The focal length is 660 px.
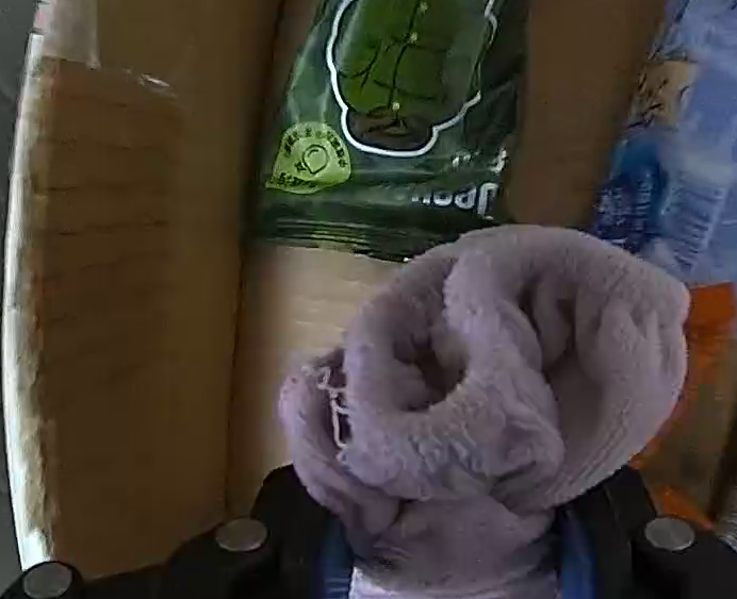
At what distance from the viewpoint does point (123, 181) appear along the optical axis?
4.67 inches

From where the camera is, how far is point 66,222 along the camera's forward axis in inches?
4.08

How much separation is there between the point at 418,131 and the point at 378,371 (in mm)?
87

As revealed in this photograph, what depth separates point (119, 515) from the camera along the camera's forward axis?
134mm

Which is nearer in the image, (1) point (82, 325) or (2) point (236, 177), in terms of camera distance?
(1) point (82, 325)

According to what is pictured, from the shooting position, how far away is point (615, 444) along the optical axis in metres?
0.083

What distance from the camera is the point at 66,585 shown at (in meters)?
0.070

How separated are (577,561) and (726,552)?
2.0cm

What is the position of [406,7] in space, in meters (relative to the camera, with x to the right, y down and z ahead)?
(0.008, -0.071, 0.149)

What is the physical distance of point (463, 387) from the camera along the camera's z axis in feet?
0.274

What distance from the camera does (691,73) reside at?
0.148 metres

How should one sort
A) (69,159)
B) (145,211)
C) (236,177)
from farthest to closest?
(236,177)
(145,211)
(69,159)

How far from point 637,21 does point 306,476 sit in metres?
0.163

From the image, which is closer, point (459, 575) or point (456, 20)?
point (459, 575)

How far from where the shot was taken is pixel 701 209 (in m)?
0.151

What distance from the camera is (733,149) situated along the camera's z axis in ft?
0.478

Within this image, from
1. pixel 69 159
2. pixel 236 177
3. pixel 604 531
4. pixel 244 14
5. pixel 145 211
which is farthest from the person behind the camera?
pixel 236 177

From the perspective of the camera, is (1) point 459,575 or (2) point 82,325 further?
(2) point 82,325

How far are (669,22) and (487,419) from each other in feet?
0.435

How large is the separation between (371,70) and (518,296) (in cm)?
9.1

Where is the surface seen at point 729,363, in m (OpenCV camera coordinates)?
(0.116, 0.023, 0.188)

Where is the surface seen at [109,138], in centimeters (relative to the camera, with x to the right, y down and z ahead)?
(-4.8, -2.8, 11.1)

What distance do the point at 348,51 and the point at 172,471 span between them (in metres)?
0.117
